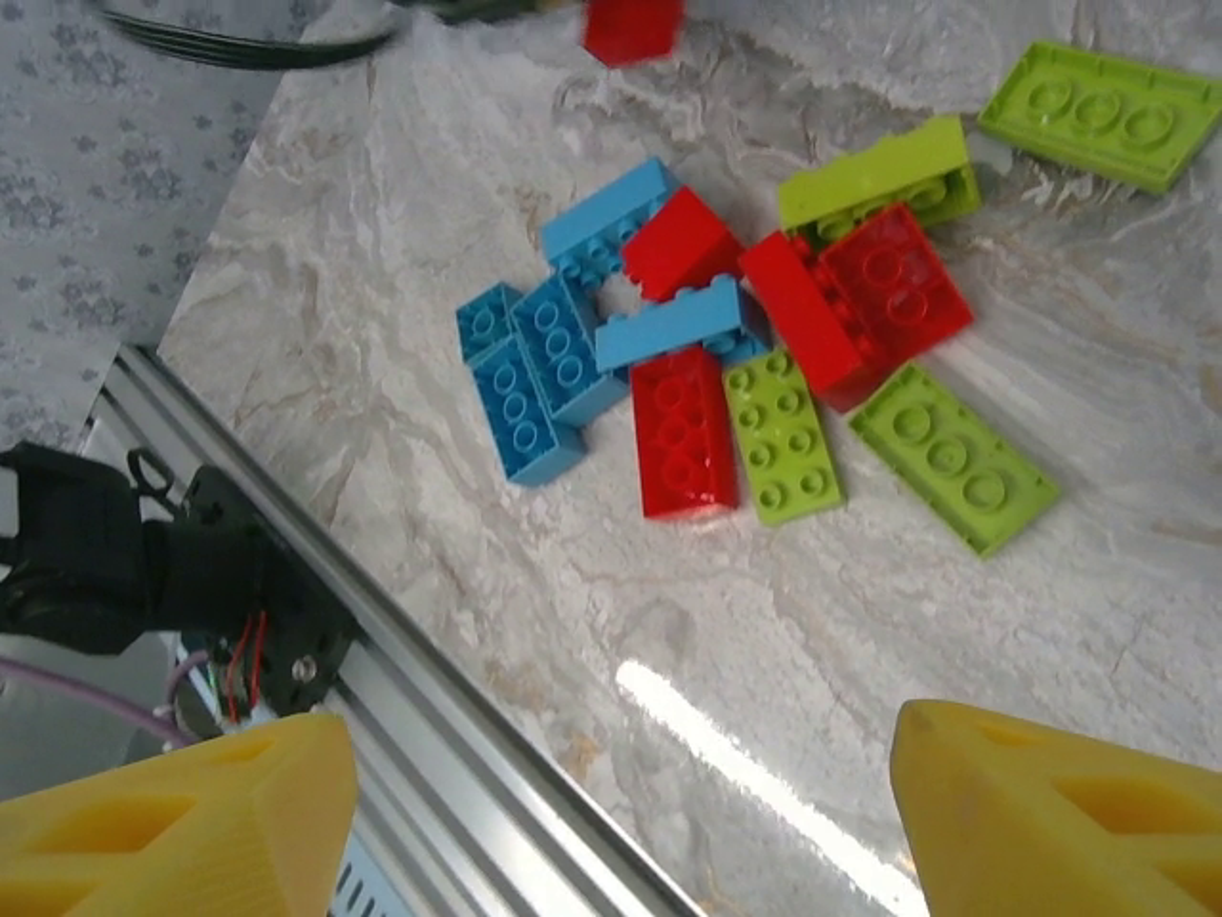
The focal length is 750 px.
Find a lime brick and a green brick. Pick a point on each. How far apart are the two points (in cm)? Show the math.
Lime brick: at (791, 472), depth ≈ 27.3 cm
Green brick: at (1131, 123), depth ≈ 23.4 cm
Offset across the image ≈ 14.9 cm
Depth offset = 27.3 − 23.4 = 3.9 cm
Straight-line distance = √(offset across the image² + depth offset²) = √(14.9² + 3.9²) = 15.4 cm
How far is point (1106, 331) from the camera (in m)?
0.23
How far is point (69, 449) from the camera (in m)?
0.64
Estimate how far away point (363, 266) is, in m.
0.46
